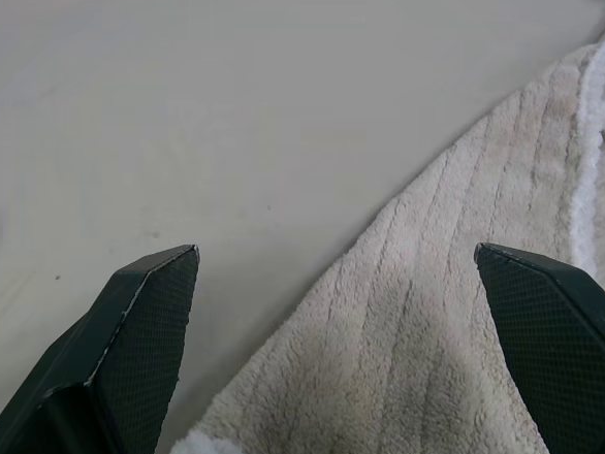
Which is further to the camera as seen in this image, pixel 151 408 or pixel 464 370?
pixel 464 370

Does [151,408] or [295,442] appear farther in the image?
[295,442]

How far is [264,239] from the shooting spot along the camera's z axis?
166 millimetres

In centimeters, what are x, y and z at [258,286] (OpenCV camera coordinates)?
(-1.6, 2.2, 14.8)

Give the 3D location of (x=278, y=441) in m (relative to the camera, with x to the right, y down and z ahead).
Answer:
(-0.006, 0.057, 0.107)

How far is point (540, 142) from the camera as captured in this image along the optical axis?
7.18 inches

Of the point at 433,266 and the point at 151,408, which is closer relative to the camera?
the point at 151,408

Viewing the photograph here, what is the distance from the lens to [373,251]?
14.8cm

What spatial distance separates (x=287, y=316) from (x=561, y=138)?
0.482 ft

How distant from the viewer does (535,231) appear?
0.501ft

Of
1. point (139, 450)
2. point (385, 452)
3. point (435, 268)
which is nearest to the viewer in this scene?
point (139, 450)

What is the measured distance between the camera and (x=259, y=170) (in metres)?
0.199

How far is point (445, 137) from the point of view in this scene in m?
0.203

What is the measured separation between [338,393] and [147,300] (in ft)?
0.218

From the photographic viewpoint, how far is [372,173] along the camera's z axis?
0.621ft

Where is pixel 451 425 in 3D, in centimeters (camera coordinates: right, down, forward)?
(4.0, 5.3, 10.8)

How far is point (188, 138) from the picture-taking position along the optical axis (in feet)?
0.730

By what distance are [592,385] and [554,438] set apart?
16 mm

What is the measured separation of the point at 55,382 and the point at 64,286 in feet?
0.392

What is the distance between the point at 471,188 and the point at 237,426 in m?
0.127

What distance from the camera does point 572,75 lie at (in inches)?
8.08

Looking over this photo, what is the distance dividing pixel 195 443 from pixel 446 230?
11.1cm

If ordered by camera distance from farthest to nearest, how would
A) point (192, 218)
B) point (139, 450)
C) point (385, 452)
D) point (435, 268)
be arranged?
point (192, 218) → point (435, 268) → point (385, 452) → point (139, 450)
